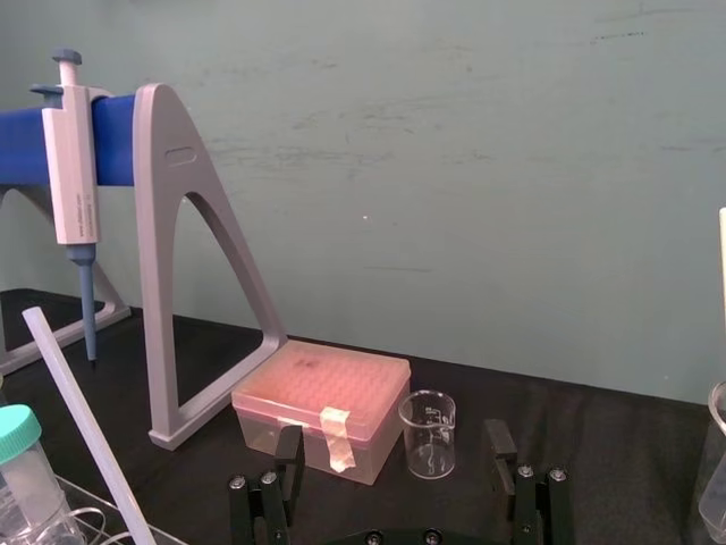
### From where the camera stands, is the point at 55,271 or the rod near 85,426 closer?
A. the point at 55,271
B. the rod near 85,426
B

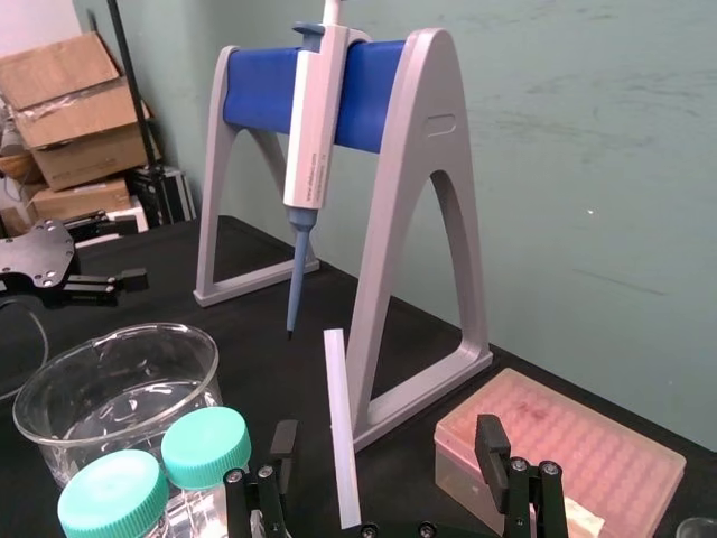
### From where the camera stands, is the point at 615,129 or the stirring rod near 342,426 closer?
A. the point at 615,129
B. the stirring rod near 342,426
B

